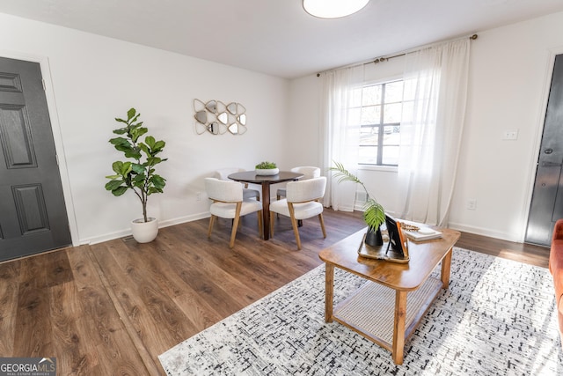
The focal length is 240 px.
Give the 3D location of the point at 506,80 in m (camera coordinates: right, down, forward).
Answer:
(2.55, -1.22, 2.78)

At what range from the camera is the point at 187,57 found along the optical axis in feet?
11.7

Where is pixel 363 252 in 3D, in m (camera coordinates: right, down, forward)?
(0.52, 0.41, 1.55)

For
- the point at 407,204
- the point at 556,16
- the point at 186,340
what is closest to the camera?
the point at 186,340

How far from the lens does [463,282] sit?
2.07 m

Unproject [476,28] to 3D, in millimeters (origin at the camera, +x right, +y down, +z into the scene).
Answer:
(2212, -1807, 2775)

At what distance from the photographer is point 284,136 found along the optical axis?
5.16 meters

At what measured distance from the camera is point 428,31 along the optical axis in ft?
9.20

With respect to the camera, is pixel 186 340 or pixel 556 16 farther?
pixel 556 16

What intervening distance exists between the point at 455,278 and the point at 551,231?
1572 millimetres

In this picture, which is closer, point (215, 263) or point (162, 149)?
point (215, 263)

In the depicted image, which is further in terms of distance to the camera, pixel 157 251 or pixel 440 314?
pixel 157 251

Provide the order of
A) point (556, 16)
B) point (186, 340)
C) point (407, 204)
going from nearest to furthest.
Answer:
point (186, 340) < point (556, 16) < point (407, 204)

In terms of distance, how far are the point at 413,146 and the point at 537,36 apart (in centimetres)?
157

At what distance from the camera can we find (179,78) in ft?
11.6

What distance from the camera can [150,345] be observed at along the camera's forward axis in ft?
4.85

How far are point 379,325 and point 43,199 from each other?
350 centimetres

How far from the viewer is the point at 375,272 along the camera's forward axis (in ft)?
4.45

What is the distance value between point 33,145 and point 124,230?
1.32m

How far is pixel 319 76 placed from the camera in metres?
4.42

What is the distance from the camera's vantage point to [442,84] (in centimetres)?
314

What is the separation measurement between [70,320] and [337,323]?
1836 mm

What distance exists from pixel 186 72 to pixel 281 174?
2.05 meters
